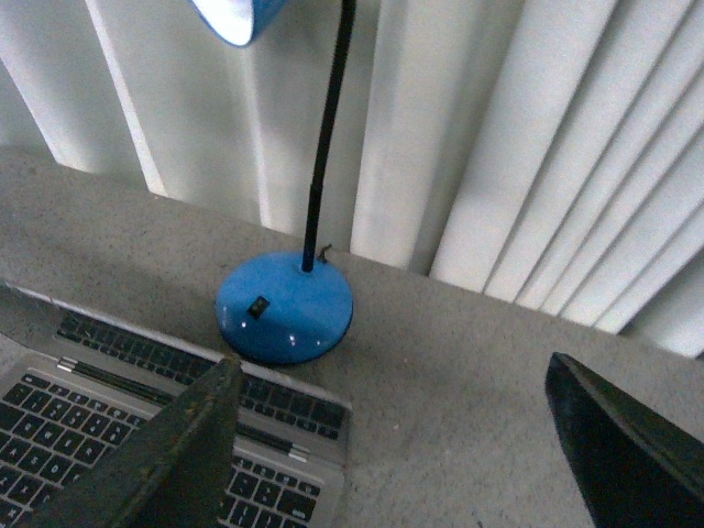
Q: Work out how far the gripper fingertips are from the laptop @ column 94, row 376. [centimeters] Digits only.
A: 36.9
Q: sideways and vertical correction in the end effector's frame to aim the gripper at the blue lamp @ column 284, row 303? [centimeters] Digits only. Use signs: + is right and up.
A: [-7.5, -17.2]
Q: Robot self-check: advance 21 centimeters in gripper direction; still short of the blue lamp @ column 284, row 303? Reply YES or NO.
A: YES
